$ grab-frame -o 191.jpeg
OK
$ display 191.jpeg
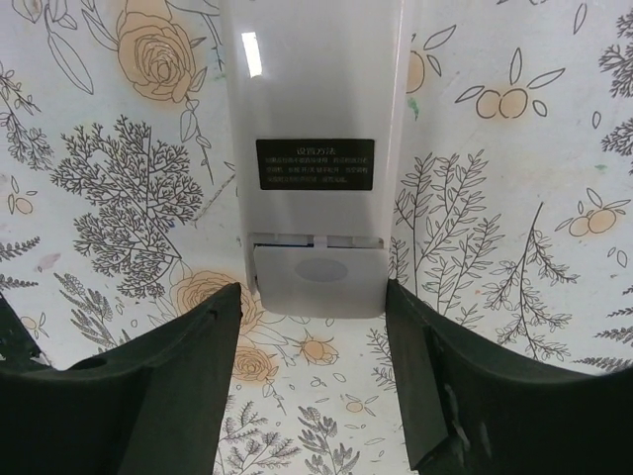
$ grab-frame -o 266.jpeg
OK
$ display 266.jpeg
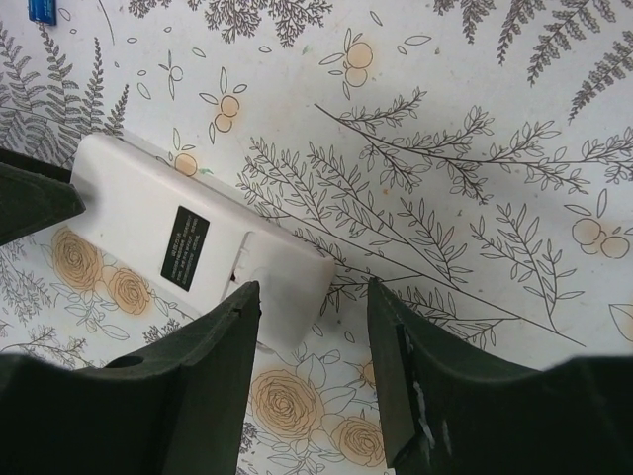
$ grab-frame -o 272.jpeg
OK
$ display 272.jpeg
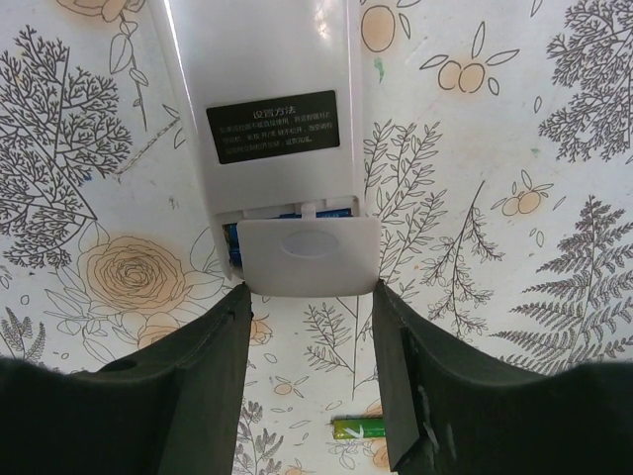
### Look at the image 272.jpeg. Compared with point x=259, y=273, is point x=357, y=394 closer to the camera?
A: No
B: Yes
A

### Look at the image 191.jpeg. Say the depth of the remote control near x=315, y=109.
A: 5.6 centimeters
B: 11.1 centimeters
B

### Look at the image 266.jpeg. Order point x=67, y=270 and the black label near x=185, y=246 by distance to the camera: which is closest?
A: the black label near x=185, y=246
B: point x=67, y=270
A

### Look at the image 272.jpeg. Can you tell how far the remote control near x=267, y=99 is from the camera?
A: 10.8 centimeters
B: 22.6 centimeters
A

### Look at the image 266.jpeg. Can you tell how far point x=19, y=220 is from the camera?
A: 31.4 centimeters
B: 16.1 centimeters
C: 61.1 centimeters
B

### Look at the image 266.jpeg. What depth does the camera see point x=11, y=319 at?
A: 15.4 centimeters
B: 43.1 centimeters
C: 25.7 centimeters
C

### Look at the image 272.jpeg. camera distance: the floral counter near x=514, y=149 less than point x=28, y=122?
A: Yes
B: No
B

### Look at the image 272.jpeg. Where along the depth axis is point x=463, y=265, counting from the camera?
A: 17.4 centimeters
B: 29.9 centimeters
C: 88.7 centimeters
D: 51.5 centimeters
A

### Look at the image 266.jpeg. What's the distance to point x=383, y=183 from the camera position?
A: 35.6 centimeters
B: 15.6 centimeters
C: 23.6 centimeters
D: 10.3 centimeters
B

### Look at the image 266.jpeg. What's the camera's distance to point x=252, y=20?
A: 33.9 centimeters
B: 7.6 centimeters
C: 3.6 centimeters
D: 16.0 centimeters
D

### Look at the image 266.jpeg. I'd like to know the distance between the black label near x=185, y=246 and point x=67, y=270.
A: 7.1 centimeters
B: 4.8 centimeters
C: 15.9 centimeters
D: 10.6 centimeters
D

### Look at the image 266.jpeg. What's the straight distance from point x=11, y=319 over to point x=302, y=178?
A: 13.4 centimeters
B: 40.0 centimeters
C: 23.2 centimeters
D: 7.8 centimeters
C

